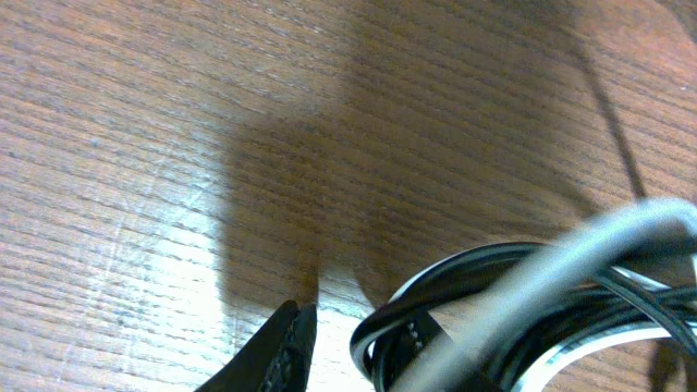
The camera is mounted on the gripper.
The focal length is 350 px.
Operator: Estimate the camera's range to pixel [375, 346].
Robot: ~10.1 cm.
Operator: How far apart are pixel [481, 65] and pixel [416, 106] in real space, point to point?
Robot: ~1.9 cm.
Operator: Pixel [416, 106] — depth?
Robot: ~9.1 cm.
